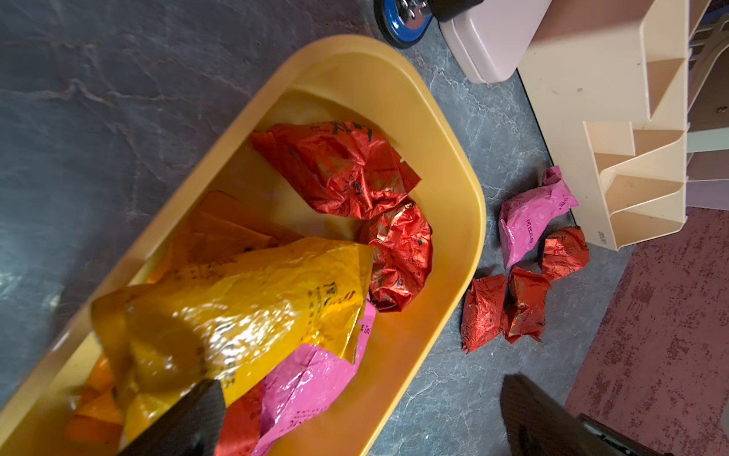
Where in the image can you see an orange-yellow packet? (242, 309)
